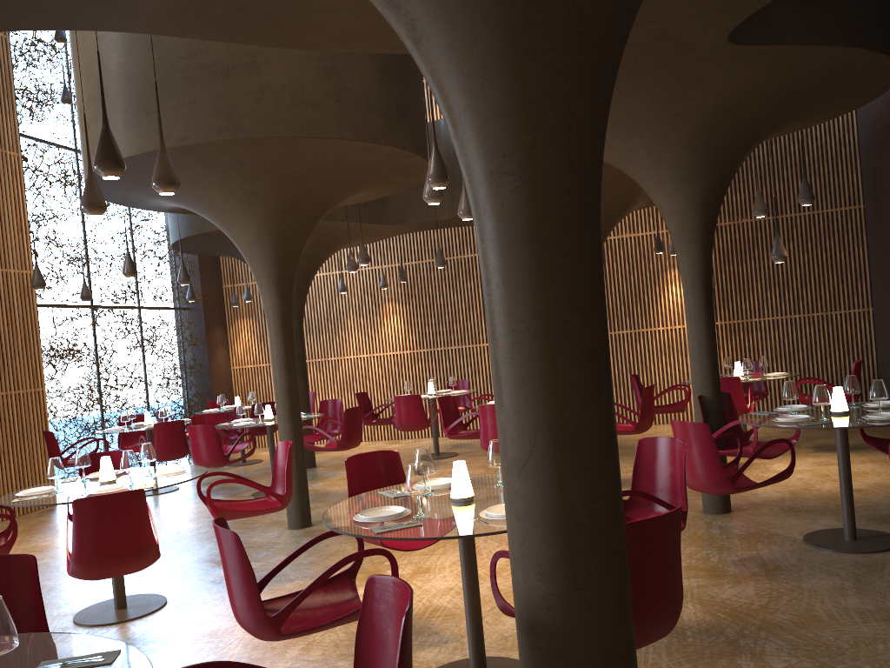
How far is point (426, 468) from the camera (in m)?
4.827
